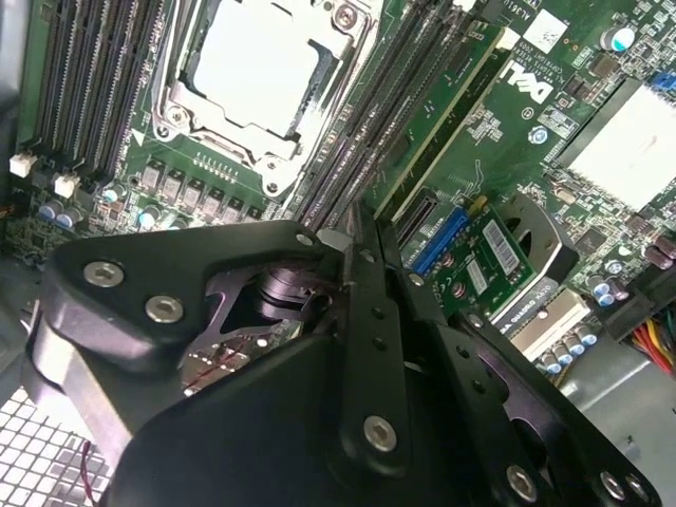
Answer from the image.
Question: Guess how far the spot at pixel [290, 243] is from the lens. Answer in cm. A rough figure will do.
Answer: roughly 12 cm

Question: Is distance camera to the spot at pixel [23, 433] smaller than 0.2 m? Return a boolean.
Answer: false

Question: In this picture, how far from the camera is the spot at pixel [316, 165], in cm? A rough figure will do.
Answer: roughly 20 cm

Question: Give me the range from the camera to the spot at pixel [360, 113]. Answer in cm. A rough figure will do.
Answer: roughly 18 cm

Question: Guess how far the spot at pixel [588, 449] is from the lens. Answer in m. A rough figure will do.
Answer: roughly 0.09 m

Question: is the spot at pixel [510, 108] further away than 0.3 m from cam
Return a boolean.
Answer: false

